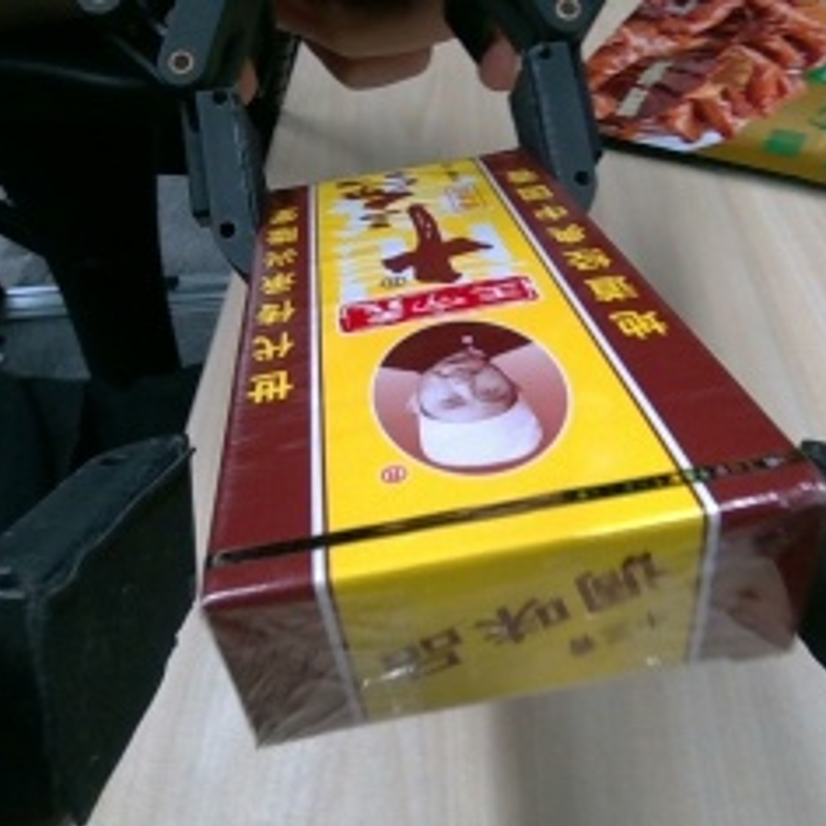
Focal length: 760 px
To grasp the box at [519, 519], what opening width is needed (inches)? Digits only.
2.5
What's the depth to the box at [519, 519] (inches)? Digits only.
3.1
